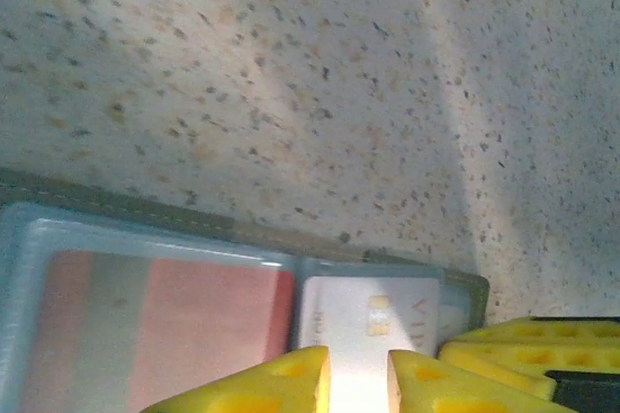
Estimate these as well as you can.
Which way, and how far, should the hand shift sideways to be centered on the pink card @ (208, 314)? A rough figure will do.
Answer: 4 cm to the left
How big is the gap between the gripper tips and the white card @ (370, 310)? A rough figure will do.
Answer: ~3 cm
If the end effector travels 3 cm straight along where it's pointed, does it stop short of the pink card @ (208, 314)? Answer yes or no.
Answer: no
